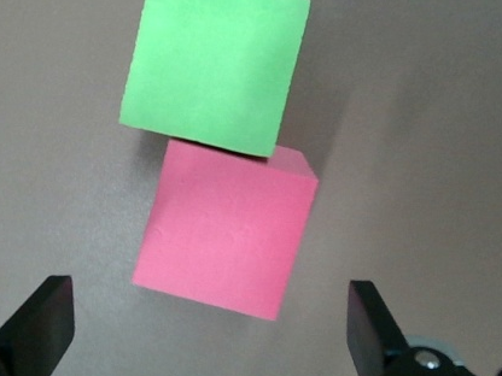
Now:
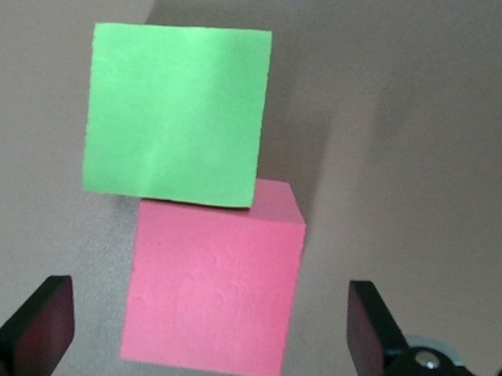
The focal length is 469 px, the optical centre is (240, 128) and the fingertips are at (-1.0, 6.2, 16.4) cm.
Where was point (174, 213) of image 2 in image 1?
[199, 155]
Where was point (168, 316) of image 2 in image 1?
[181, 249]
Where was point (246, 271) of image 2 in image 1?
[257, 216]
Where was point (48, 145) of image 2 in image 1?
[83, 87]
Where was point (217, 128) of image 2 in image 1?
[250, 81]
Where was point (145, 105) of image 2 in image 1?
[187, 51]
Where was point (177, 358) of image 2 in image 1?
[184, 289]
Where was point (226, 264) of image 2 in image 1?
[240, 207]
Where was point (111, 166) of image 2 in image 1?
[148, 104]
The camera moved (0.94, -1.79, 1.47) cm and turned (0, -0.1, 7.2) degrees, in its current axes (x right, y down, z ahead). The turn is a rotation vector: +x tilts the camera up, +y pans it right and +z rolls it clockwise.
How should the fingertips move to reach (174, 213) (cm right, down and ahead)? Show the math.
In image 1: (199, 155)
Lens distortion: small
Without the rotation = (199, 155) rotated by (0, 0.1, -7.2) degrees = (204, 160)
Shift in y = 160 - 213 = -53 px
Pixels from centre = 160 - 128 = 32 px
Depth = (focal length · move down - pixels from centre · move ahead) / shift = (469 · (-1.79) - 32 · 1.47) / (-53) = (-839.51 - 47.04) / (-53) = -886.55 / (-53) = 16.7 cm
Right of the camera = (x - centre x) · depth / focal length = (174 - 240) · 16.7 / 469 = -2.4 cm
Down from the camera = (y - centre y) · depth / focal length = (213 - 128) · 16.7 / 469 = 3.0 cm
From the fingertips = (right, down, depth) - fingertips = (-2.4, 3.0, 16.7) - (-1.0, 6.2, 16.4) = (-1.4, -3.2, 0.3) cm
Is that point where the fingertips would close? no
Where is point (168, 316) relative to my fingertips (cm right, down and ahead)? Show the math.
In image 1: (181, 249)
Lens distortion: small
Without the rotation = (181, 249) rotated by (0, 0.1, -7.2) degrees = (197, 255)
Shift in y = 255 - 316 = -61 px
Pixels from centre = 255 - 128 = 127 px
Depth = (focal length · move down - pixels from centre · move ahead) / shift = (469 · (-1.79) - 127 · 1.47) / (-61) = (-839.51 - 186.69) / (-61) = -1026.2 / (-61) = 16.8 cm
Right of the camera = (x - centre x) · depth / focal length = (168 - 240) · 16.8 / 469 = -2.6 cm
Down from the camera = (y - centre y) · depth / focal length = (316 - 128) · 16.8 / 469 = 6.7 cm
From the fingertips = (right, down, depth) - fingertips = (-2.6, 6.7, 16.8) - (-1.0, 6.2, 16.4) = (-1.6, 0.5, 0.4) cm
Is that point where the fingertips would close? yes
